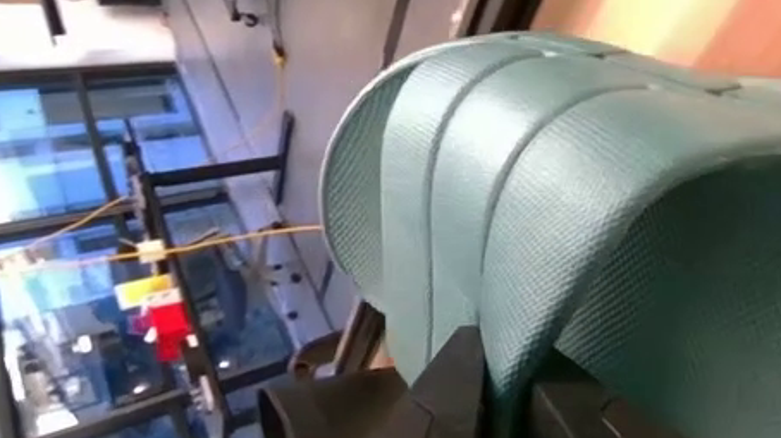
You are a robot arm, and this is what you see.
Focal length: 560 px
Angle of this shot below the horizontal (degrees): 27
